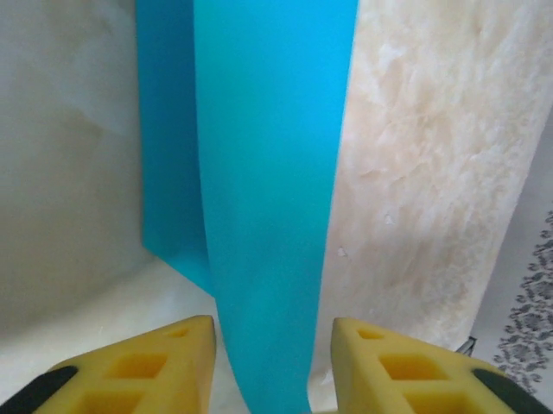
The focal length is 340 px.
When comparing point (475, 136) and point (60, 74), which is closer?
point (60, 74)

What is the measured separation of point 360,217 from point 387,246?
52 mm

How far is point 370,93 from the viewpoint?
17.1 centimetres

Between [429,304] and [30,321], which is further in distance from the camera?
[429,304]

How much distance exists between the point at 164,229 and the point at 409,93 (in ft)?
0.538

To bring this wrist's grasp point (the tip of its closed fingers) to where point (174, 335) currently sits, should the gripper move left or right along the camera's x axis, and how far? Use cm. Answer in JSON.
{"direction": "left", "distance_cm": 2.4}

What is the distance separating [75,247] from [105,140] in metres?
0.031

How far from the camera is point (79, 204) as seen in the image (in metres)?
0.092

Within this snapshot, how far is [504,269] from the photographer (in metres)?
0.604

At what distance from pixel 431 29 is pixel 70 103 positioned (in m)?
0.198

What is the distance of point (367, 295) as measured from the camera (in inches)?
9.44

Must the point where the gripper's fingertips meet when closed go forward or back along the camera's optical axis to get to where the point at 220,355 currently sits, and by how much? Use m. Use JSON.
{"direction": "forward", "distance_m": 0.057}

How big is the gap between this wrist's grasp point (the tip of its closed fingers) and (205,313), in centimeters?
5.1

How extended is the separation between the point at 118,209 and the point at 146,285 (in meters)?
0.029

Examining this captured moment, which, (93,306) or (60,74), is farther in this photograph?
(93,306)

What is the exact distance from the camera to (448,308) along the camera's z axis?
0.416 m

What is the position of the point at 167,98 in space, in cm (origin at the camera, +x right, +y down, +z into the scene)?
(-2.9, -3.1, 9.5)

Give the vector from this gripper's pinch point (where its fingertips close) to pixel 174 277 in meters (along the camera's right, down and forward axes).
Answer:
(-0.035, -0.010, 0.027)

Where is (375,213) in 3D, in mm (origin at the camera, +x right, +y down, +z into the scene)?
(65, 2, 212)

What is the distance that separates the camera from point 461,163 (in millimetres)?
299

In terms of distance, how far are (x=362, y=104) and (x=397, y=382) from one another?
0.457ft

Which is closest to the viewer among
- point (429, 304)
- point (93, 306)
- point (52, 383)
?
point (52, 383)

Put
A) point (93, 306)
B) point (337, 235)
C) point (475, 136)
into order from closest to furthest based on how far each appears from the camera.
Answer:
point (93, 306) < point (337, 235) < point (475, 136)

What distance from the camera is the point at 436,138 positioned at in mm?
244

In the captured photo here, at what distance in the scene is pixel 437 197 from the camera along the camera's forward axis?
28.0 cm

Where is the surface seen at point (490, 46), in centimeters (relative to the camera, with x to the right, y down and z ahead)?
(17.4, -13.0, 26.7)

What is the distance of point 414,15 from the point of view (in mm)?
179
